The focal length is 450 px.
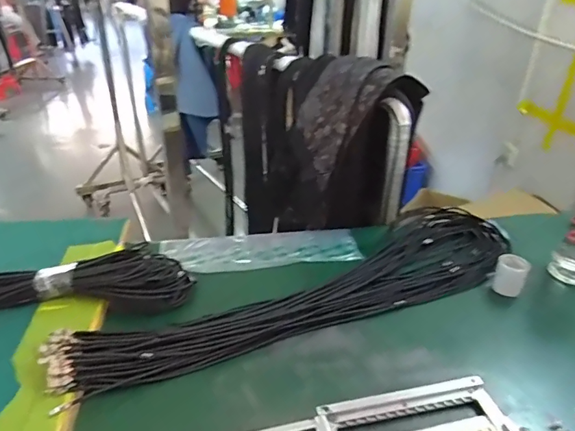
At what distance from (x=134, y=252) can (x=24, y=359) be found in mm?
209

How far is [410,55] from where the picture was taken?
192.4cm

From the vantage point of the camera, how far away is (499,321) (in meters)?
0.637

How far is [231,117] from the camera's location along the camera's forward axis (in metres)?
1.358

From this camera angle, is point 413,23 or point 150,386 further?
point 413,23

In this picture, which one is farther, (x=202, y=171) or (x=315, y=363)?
(x=202, y=171)

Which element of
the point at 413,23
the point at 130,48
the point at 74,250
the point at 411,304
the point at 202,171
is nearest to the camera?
the point at 411,304

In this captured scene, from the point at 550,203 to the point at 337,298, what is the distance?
1.242m

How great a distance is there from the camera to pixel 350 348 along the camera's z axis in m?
0.597

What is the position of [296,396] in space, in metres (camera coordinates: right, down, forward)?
(0.011, 0.219, 0.547)

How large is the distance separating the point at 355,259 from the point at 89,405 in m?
0.426

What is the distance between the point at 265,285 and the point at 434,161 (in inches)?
63.72

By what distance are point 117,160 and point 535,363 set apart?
2.164 m

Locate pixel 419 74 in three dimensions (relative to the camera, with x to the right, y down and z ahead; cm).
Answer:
(56.3, -60.1, 192.5)

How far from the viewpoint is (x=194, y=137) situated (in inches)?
58.83

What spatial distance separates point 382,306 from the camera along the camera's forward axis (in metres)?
0.661

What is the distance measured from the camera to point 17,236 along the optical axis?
86.6cm

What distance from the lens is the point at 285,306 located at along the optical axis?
0.631m

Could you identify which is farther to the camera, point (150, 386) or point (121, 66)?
point (121, 66)

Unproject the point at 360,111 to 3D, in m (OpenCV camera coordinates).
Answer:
(0.121, -0.171, 0.746)

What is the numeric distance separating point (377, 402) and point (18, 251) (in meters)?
0.730

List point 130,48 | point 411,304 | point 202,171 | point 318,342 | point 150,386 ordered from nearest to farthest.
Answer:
point 150,386 < point 318,342 < point 411,304 < point 130,48 < point 202,171

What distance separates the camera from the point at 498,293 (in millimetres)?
678
